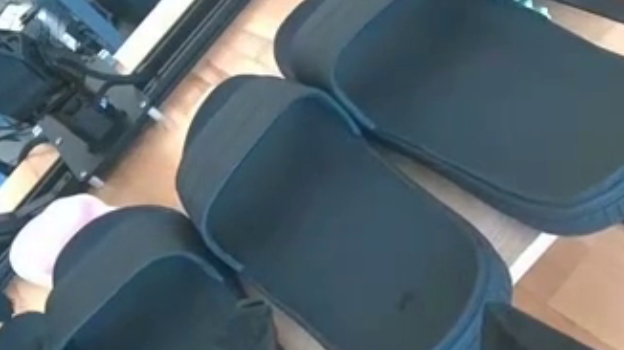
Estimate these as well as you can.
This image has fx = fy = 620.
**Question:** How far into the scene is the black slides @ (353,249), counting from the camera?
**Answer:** 0.267 m

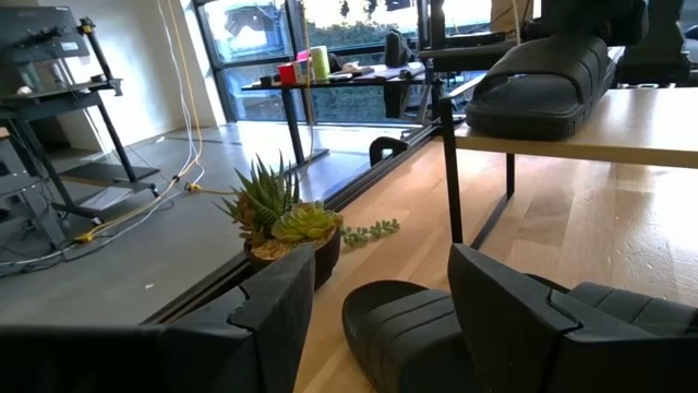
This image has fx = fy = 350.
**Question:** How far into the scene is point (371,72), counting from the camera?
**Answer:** 2.364 m

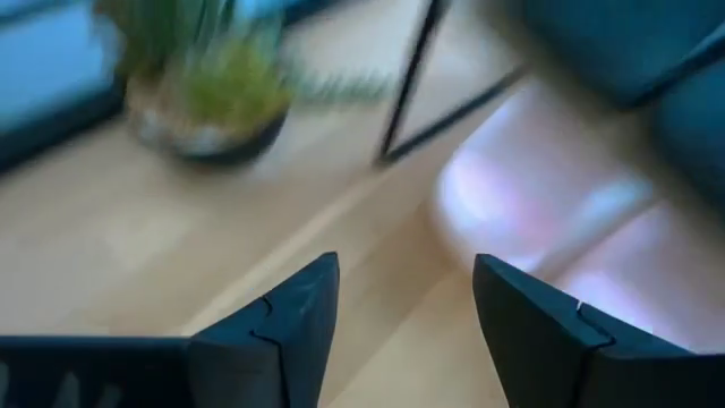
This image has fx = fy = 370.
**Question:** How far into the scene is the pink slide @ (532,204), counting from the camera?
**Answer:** 0.240 m

